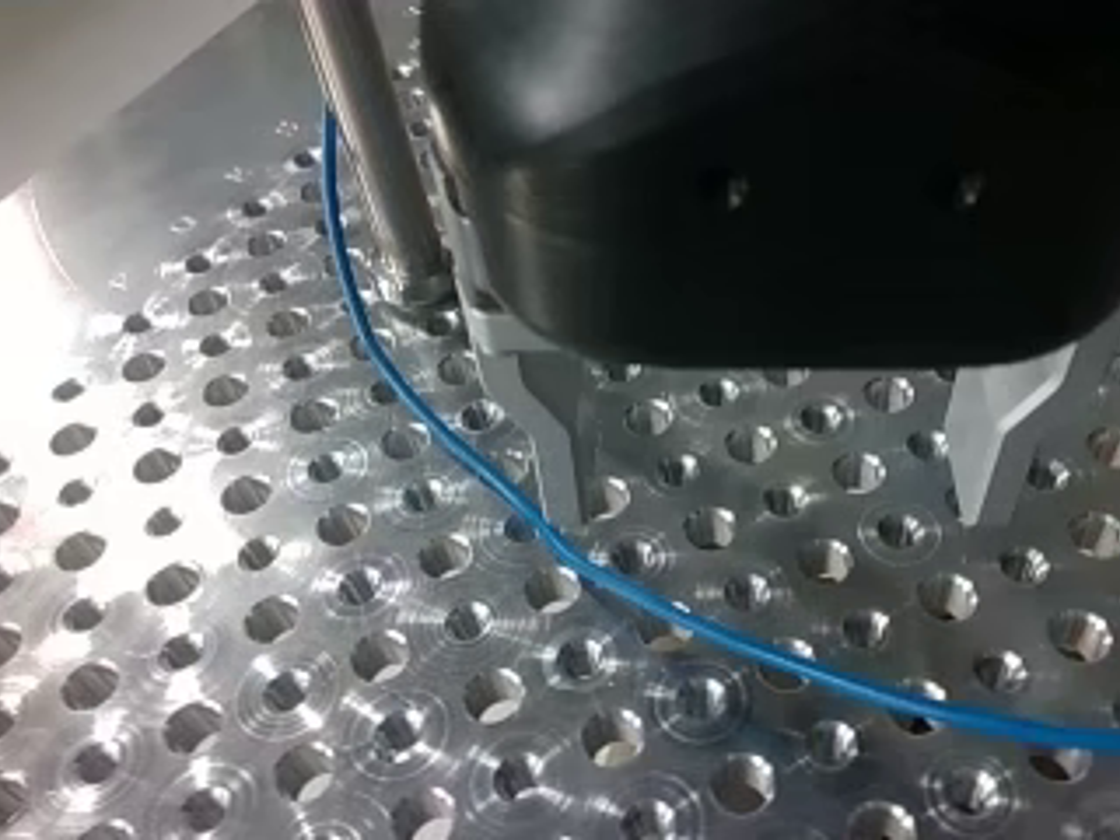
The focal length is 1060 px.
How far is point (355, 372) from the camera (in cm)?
20.9
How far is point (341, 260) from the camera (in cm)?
22.7
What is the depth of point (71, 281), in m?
0.232
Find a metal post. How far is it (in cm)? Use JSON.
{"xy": [337, 43], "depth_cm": 18.0}
